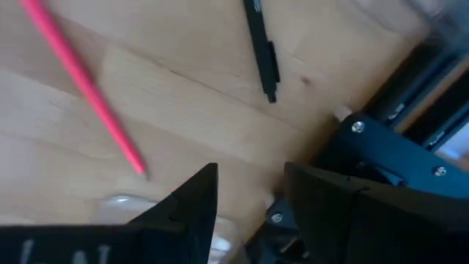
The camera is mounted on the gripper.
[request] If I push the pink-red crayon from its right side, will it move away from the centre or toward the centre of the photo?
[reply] away from the centre
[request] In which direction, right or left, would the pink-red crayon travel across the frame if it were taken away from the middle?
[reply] left
